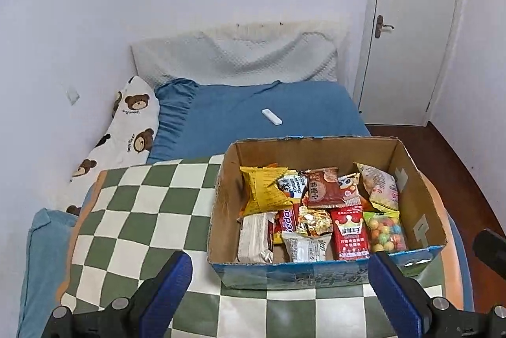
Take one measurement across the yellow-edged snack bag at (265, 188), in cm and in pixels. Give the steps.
Actual size ≈ 7.8 cm
Endpoints: (265, 167), (266, 212)
Size in the image = √((266 - 265)² + (212 - 167)²) = 45 px
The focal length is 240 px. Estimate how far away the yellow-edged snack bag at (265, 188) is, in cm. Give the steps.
Depth = focal length · actual size / size in the image = 240 · 7.8 / 45 = 41.6 cm
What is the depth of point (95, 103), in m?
1.035
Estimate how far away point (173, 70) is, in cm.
150.2
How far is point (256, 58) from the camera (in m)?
1.511
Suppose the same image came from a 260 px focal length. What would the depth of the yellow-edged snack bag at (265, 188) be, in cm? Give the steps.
Depth = focal length · actual size / size in the image = 260 · 7.8 / 45 = 45.1 cm
